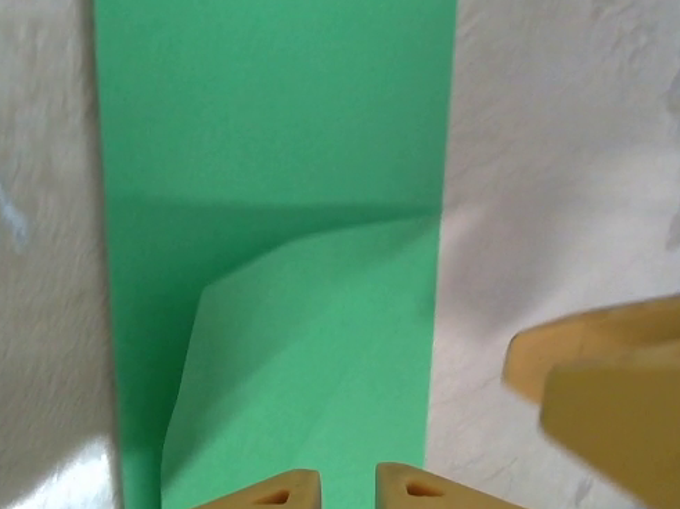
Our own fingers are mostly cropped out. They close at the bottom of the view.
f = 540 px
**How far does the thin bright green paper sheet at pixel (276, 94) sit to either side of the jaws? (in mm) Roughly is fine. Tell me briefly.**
Something like 14 mm to the left.

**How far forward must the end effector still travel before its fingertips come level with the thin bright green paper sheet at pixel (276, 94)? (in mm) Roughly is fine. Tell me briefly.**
50 mm.

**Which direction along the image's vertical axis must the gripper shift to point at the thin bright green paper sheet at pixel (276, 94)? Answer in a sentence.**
Move up in the image.

